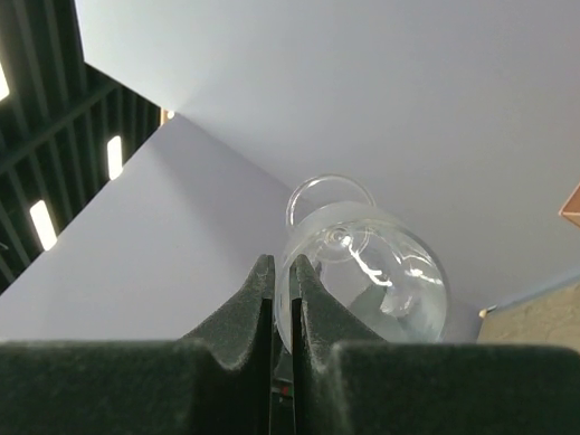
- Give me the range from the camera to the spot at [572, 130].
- 65.7 centimetres
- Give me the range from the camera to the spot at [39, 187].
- 266.1 centimetres
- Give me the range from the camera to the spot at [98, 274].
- 90.5 centimetres
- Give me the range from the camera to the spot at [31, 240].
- 293.5 centimetres
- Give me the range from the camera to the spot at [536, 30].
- 58.6 centimetres
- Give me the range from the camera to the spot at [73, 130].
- 260.3 centimetres
